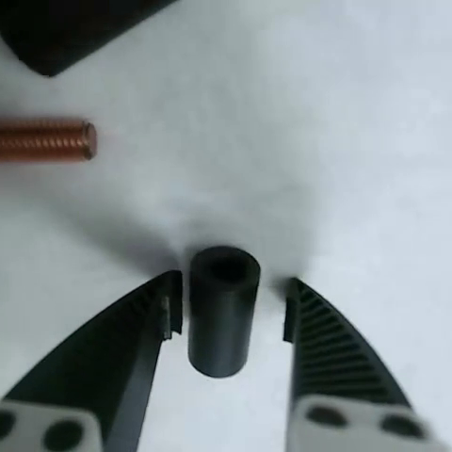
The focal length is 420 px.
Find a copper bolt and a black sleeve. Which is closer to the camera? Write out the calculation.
Copper bolt: at (22, 142), depth: about 9.4 cm
Black sleeve: at (224, 311), depth: about 11.4 cm
Compare the depths: 9.4 < 11.4
Closer to the camera: copper bolt
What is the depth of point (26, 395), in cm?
8.5
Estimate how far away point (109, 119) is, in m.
0.096
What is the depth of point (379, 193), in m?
0.100
